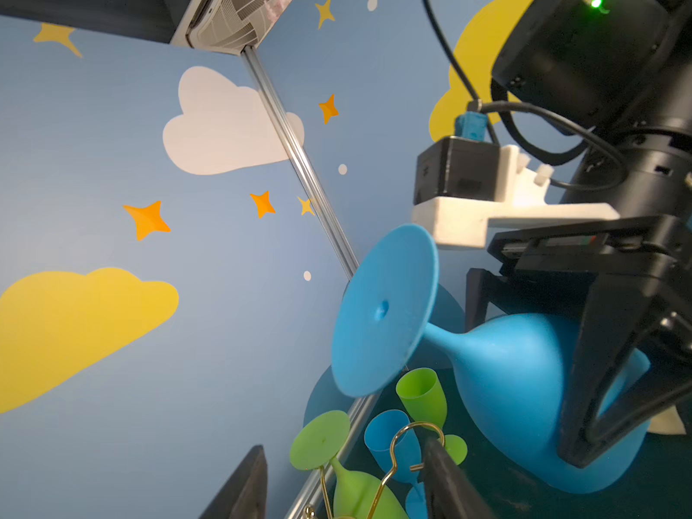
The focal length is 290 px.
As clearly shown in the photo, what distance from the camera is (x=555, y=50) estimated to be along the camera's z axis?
15.4 cm

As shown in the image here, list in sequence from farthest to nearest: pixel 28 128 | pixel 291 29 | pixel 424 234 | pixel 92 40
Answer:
1. pixel 291 29
2. pixel 92 40
3. pixel 28 128
4. pixel 424 234

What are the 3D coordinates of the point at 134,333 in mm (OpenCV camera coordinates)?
(-321, 106, 429)

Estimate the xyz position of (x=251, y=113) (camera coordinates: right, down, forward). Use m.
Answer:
(-0.232, -0.326, 0.740)

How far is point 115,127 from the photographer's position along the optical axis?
494 mm

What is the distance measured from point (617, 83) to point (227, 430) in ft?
1.976

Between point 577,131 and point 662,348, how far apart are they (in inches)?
4.05

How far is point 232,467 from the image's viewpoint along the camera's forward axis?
480mm

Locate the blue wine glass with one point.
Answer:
(510, 373)

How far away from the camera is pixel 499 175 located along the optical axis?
0.423 feet

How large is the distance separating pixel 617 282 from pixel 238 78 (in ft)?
2.714

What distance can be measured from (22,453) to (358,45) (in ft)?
2.715

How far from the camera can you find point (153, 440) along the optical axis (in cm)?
40.9

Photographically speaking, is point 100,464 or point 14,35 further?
point 14,35

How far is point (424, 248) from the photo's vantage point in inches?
4.30

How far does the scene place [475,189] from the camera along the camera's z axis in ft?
0.417

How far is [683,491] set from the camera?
1.180 feet

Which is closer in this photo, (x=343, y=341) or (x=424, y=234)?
(x=424, y=234)
